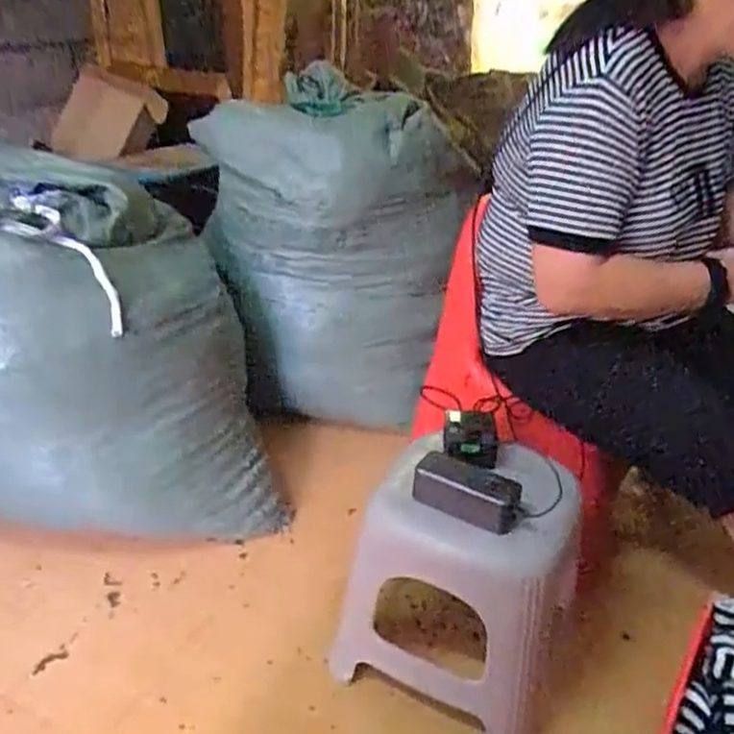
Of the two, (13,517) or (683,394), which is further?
(13,517)

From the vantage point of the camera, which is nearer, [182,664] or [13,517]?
[182,664]

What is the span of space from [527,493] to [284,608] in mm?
463

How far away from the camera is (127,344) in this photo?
1125mm

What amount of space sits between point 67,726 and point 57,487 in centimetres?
38.5

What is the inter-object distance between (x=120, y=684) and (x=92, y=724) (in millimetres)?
65

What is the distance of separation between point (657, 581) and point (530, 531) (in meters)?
0.425

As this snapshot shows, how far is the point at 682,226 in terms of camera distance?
1046 mm

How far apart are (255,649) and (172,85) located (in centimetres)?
202.7

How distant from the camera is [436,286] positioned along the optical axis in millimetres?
1523

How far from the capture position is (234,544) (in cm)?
129.9

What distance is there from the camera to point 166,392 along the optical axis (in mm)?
1174

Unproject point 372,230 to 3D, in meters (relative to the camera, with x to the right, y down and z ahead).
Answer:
(0.011, -0.288, 1.496)

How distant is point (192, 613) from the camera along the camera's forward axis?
115.1 centimetres

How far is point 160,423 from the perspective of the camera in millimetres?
1159

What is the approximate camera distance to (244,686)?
1.025 meters

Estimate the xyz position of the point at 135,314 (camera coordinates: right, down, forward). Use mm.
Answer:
(-369, -84, 1135)

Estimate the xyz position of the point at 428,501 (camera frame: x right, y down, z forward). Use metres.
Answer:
(0.081, 0.174, 0.924)

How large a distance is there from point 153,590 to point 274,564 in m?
0.207

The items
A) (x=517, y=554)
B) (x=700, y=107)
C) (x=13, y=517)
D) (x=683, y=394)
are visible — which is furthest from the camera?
(x=13, y=517)

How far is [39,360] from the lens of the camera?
1112mm

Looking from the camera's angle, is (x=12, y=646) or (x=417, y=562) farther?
(x=12, y=646)

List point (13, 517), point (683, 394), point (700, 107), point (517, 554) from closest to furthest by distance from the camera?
point (517, 554)
point (700, 107)
point (683, 394)
point (13, 517)
